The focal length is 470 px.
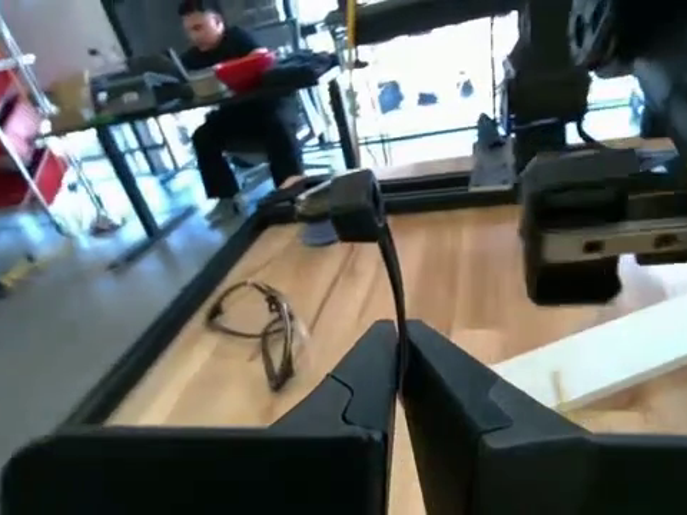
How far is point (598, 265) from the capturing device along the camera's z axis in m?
0.15

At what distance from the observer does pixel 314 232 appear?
0.53m

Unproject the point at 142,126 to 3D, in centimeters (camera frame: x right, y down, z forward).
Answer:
(-126.6, -82.6, 295.2)

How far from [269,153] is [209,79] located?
527mm

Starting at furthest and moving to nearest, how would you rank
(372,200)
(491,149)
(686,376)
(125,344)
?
(125,344) → (491,149) → (686,376) → (372,200)

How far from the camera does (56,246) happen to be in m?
2.77

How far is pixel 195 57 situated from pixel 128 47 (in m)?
0.89

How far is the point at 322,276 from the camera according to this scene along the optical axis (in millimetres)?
475

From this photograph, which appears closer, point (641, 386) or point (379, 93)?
point (641, 386)

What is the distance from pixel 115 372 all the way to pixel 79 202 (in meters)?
2.90

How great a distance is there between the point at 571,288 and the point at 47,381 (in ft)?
6.22

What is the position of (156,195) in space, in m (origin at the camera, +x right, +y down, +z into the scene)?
(-1.181, -0.394, 2.965)

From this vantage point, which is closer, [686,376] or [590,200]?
[590,200]

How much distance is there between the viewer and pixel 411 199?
54.1cm

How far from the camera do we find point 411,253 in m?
0.47

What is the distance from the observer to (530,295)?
16.1 cm

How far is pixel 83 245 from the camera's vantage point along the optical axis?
2.69 m
